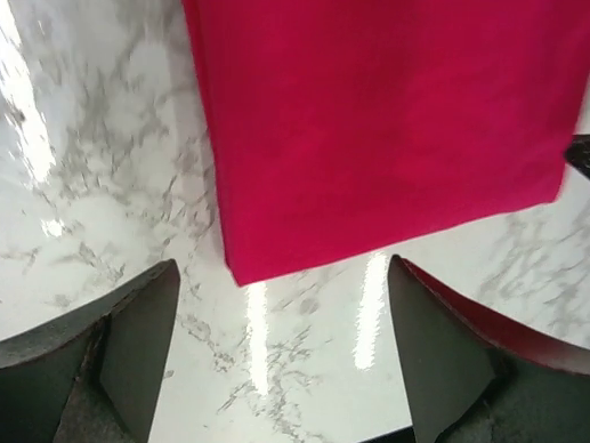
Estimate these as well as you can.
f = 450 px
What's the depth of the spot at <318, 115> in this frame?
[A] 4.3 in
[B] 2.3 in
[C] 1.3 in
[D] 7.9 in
D
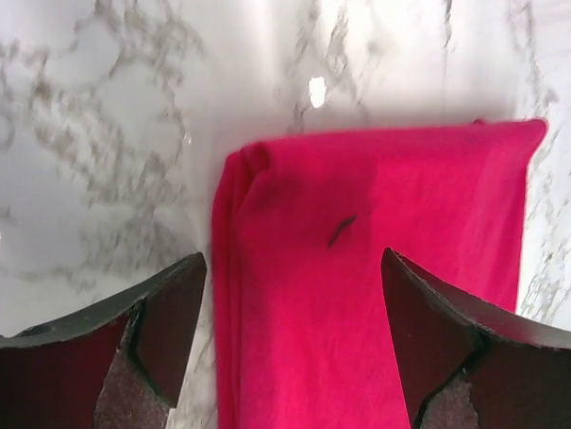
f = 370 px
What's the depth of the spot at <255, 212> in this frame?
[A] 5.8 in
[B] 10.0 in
A
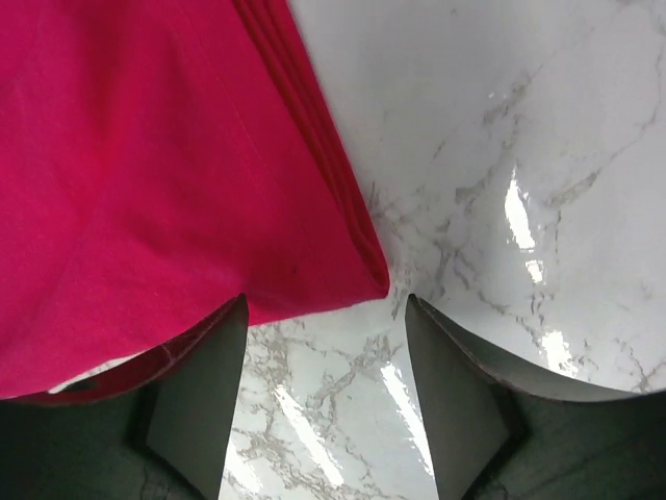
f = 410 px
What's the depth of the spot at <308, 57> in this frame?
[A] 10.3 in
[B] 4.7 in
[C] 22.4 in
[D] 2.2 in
B
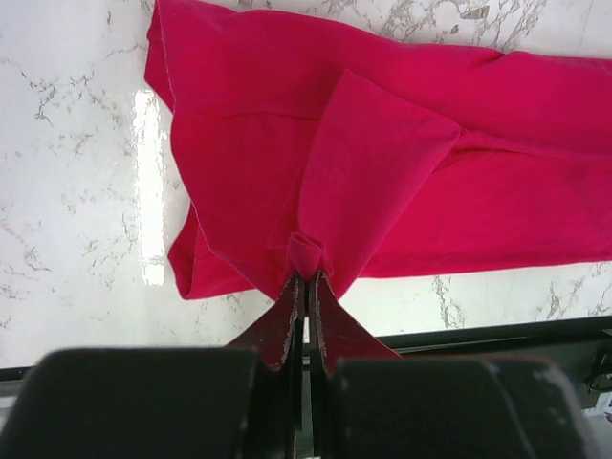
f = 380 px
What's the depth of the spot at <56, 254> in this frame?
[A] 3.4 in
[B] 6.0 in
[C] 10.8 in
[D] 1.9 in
C
